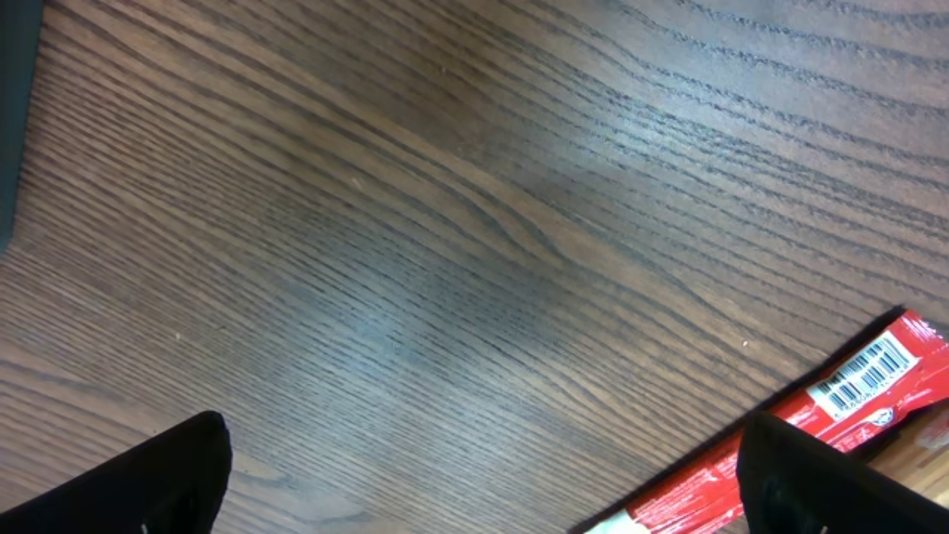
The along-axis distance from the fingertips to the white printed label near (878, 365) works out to 62 mm.
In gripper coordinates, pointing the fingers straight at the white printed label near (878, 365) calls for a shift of 139 mm to the right and 30 mm down.
